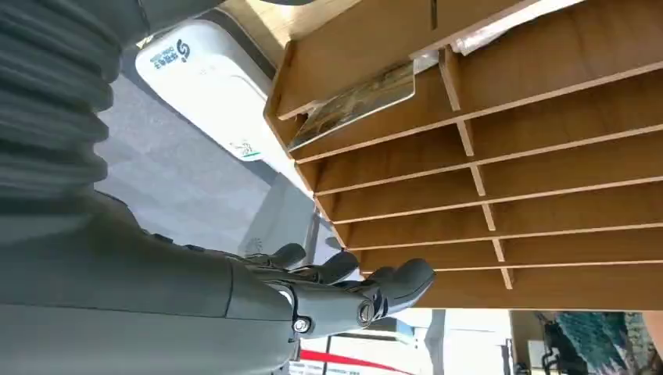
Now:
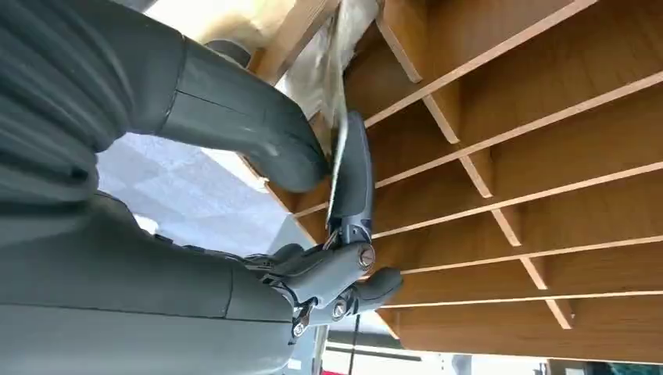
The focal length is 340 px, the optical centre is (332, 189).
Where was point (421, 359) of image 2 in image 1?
[395, 339]
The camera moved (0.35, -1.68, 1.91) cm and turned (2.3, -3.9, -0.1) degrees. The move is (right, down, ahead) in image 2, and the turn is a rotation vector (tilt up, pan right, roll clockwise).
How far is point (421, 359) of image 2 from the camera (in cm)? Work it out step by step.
Same point in image 1: (395, 339)
Lens distortion: small
Without the rotation = (395, 339) rotated by (-2.3, 3.9, 0.1) degrees = (420, 358)
Disparity in x = 420 - 421 = -1 px, too small to triangulate
Estimated depth: about 537.8 cm
